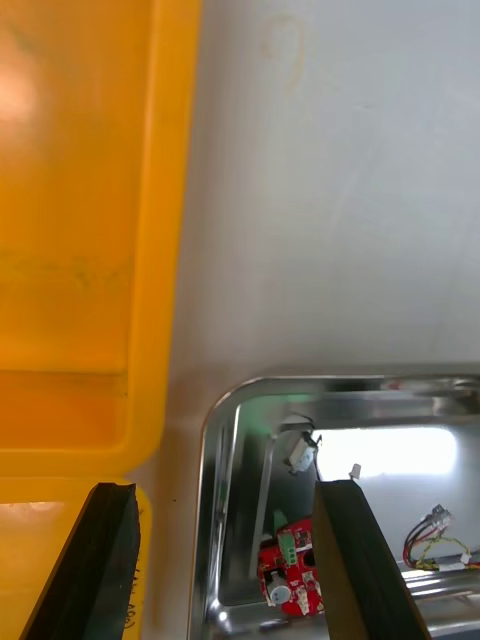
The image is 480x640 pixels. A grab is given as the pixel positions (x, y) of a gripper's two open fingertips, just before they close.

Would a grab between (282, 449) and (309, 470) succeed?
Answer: Yes

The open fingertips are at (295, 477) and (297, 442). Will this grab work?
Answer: No

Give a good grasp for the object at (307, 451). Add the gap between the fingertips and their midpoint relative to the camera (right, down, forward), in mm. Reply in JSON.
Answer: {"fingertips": [[268, 441], [335, 466]], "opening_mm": 62, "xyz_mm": [53, 105, 284]}

